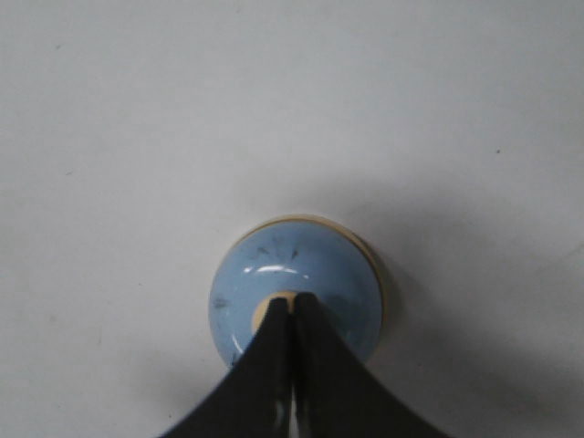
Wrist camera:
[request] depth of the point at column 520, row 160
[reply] approximately 16.8 centimeters
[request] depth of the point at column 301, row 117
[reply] approximately 17.6 centimeters
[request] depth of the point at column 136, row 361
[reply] approximately 18.1 centimeters
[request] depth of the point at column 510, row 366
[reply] approximately 16.7 centimeters
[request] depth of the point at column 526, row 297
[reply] approximately 16.7 centimeters
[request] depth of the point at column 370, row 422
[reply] approximately 6.3 centimeters
